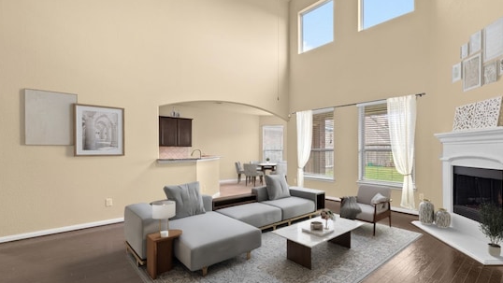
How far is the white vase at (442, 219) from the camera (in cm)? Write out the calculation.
Endpoints: (442, 208), (442, 228)
True size ≈ 32.7 cm
Size in the image = 228 − 208 = 20 px
Focal length ≈ 250 px
Distance from the camera = focal length × true size / size in the image = 250 × 32.7 / 20 = 408.8 cm
